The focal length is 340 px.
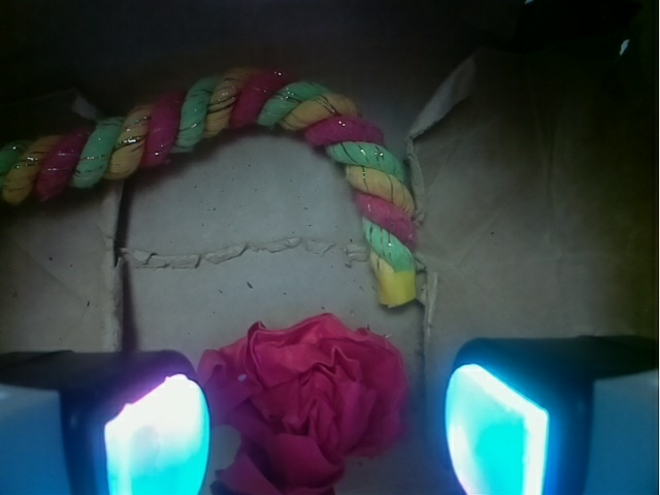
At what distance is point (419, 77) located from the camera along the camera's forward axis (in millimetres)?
122

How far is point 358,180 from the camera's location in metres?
0.109

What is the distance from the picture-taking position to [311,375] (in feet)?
0.304

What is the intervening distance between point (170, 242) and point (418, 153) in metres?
0.091

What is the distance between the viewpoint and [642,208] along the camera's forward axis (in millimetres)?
102

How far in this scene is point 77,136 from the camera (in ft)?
0.322

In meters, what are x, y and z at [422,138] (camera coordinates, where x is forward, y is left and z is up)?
(0.115, -0.037, 0.038)

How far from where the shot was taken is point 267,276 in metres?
0.120

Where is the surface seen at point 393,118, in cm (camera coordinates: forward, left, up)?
(12.2, -2.9, 4.8)

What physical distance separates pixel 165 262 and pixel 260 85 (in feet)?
0.219

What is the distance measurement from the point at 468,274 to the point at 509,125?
57 millimetres

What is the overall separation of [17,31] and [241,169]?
3.50 inches

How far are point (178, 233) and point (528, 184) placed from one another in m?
0.128

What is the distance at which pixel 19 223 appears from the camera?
4.42 inches

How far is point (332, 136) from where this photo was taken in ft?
0.355

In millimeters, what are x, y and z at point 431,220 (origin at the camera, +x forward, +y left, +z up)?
(121, -42, 11)

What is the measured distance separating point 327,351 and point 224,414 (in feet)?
0.108

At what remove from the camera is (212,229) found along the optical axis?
0.119 metres
